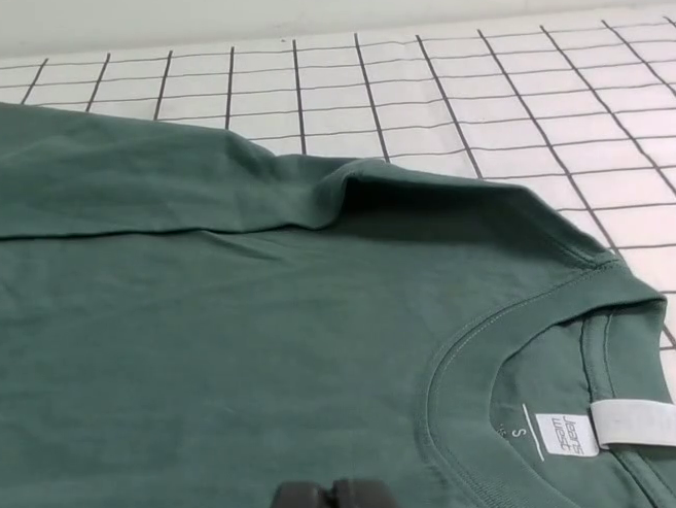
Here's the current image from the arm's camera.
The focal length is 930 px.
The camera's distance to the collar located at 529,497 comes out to 0.30 meters.
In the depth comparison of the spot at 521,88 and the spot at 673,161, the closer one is the spot at 673,161.
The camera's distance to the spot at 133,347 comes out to 0.39 meters.
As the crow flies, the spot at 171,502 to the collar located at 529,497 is 0.12 meters.
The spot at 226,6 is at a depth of 0.72 meters.
